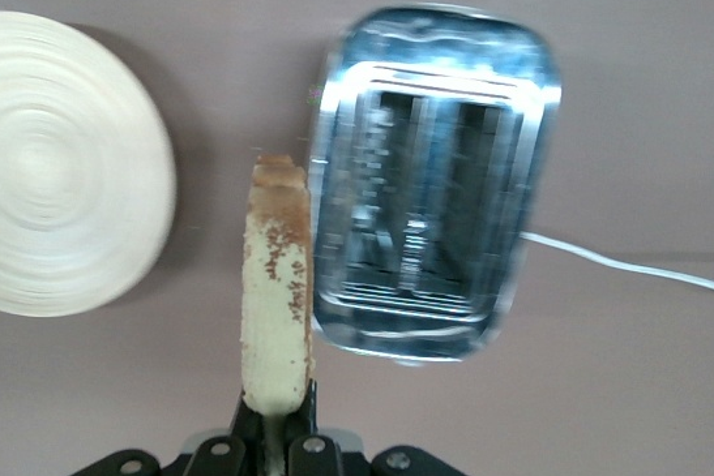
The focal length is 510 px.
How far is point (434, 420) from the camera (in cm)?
59.3
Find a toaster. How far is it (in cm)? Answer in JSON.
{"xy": [435, 183], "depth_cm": 36.1}
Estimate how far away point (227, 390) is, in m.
0.591
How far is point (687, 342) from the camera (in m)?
0.558
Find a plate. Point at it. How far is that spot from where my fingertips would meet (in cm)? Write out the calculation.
Where the fingertips would meet: at (279, 406), depth: about 16.4 cm
Plate: at (22, 162), depth: about 52.1 cm
Forward = object depth - fingertip depth = 52.1 - 16.4 = 35.7 cm
Right of the fingertips: about -29.0 cm
Down from the fingertips: about -12.2 cm
Distance = sqrt(forward^2 + right^2 + down^2) = sqrt(35.7^2 + (-29.0)^2 + (-12.2)^2) = 47.6 cm
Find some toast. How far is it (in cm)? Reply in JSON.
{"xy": [277, 300], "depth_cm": 13.7}
